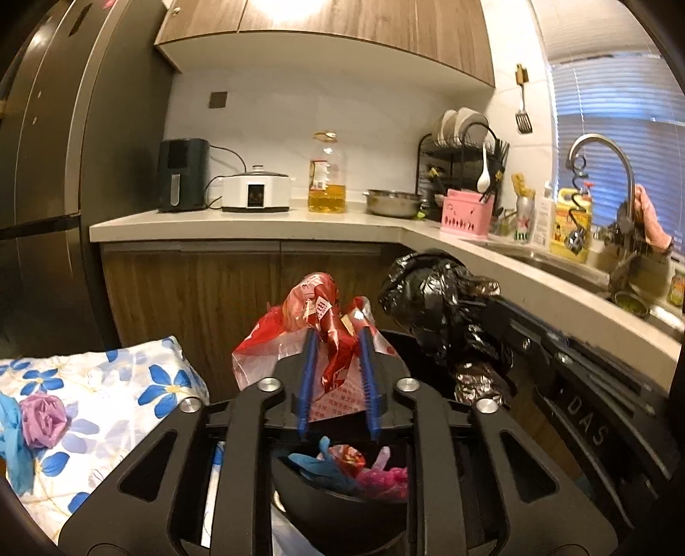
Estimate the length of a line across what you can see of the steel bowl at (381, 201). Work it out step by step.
Actual size ≈ 23.7 cm
Edges: (366, 200), (420, 207)
Size in the image = √((420 − 366)² + (207 − 200)²) = 54 px
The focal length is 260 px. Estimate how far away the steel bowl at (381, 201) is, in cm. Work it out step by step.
Depth = focal length × actual size / size in the image = 260 × 23.7 / 54 = 114.1 cm
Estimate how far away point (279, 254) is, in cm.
70.0
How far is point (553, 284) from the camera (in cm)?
26.8
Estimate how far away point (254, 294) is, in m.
0.716
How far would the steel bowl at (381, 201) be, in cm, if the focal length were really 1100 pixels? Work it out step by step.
Depth = focal length × actual size / size in the image = 1100 × 23.7 / 54 = 482.8 cm
